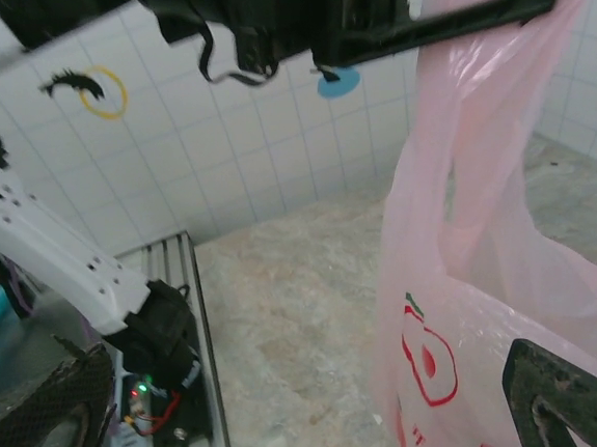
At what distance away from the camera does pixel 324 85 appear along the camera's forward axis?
72.5 cm

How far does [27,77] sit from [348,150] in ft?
1.804

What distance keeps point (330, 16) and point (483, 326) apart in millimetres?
158

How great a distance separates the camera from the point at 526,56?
14.1cm

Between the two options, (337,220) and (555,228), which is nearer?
(555,228)

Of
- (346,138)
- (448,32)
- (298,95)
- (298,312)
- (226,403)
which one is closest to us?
(448,32)

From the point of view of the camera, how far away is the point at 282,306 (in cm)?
60.3

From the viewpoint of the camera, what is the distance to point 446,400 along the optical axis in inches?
9.15

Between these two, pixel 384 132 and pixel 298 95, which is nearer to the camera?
pixel 298 95

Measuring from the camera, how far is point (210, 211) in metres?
0.791

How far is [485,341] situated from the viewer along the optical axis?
0.653 feet

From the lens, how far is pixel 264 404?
491 mm

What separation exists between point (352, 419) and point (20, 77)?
635mm

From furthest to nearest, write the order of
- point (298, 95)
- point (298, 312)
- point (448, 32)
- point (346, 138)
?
point (346, 138)
point (298, 95)
point (298, 312)
point (448, 32)

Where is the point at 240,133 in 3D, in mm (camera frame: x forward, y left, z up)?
(723, 104, 161)

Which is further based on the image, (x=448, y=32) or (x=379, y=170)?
(x=379, y=170)

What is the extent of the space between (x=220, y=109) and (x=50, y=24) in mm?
479

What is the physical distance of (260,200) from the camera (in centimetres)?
81.4

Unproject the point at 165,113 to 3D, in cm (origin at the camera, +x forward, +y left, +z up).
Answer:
(66.1, 21.8, 18.1)

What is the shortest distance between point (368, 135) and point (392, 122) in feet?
0.187

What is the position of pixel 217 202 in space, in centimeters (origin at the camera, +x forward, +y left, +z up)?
(78.6, 15.6, 4.0)

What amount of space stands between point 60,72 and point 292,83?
358mm

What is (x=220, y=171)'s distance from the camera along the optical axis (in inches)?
29.62
